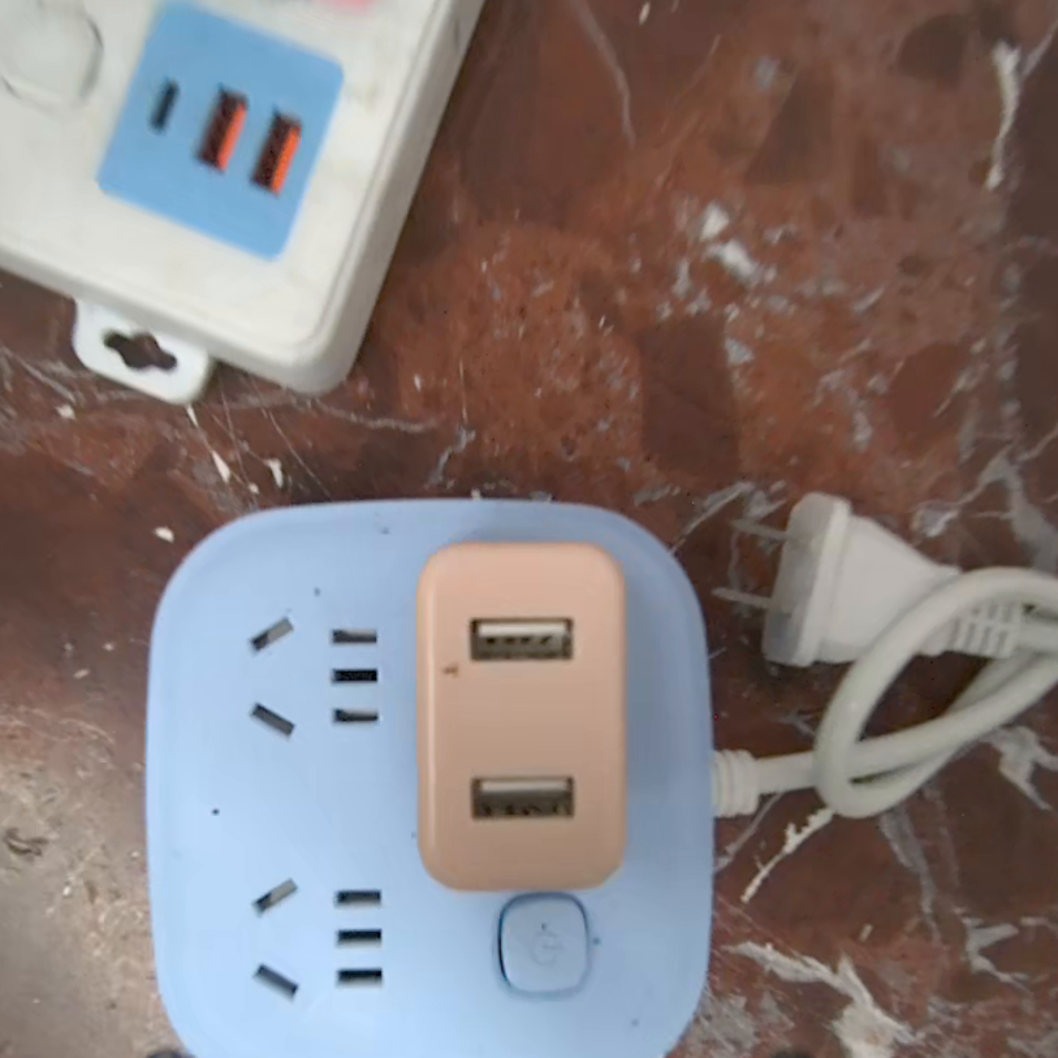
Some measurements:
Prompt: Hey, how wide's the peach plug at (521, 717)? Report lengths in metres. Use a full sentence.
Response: A grasp on the peach plug at (521, 717) requires a jaw opening of about 0.025 m.

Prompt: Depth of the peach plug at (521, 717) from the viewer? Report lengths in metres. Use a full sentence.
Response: Measured from the camera, the peach plug at (521, 717) is 0.107 m away.

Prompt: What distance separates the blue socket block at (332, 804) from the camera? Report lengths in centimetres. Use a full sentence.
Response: The camera is separated from the blue socket block at (332, 804) by 15.2 cm.

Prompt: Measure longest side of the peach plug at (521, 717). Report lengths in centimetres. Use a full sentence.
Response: Tip to tip, the peach plug at (521, 717) measures about 4.0 cm.

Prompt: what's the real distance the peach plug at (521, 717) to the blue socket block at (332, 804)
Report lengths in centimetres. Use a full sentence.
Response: The 3D distance between the peach plug at (521, 717) and the blue socket block at (332, 804) comes to 5.7 cm.

